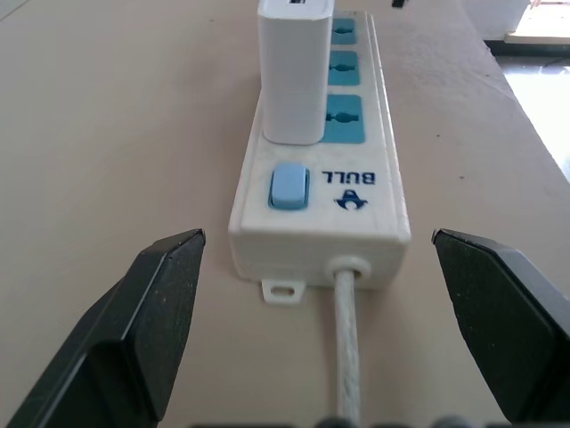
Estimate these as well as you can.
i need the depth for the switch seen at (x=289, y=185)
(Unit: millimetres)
115
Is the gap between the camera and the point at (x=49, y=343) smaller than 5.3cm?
no
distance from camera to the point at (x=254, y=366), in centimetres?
11.3
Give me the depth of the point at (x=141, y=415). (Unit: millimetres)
68
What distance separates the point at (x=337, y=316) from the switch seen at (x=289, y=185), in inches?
1.8
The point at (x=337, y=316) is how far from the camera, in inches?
4.5
